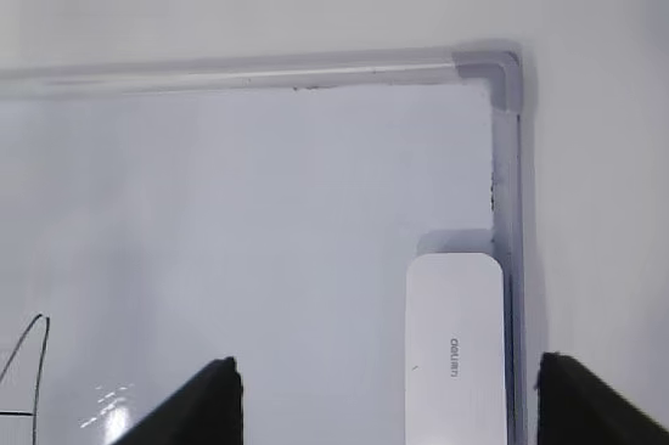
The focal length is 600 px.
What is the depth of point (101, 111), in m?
0.458
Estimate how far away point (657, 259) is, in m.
0.392
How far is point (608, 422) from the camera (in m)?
0.090
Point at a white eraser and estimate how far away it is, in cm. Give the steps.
Location: (455, 339)
Edge pixels: (405, 360), (504, 360)
Size in pixels = 504 - 405 = 99 px
Actual size ≈ 6.0 cm
Distance from the camera = focal length × actual size / size in pixels = 600 × 6.0 / 99 = 36.4 cm
